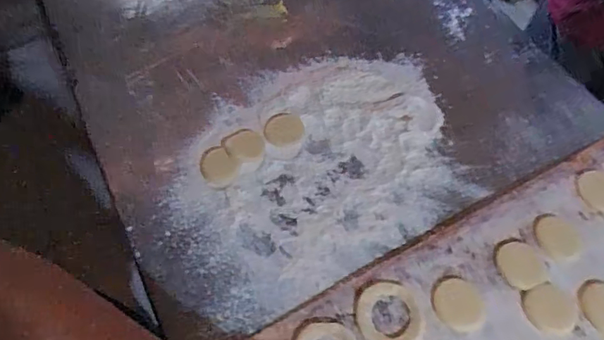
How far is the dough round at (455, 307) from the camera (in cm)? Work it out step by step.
Opposite edges: (458, 277), (458, 331)
Physical size ≈ 5.5 cm
Size in the image = 331 - 277 = 54 px
Focal length ≈ 480 px
Depth = focal length · physical size / size in the image = 480 · 5.5 / 54 = 48.9 cm
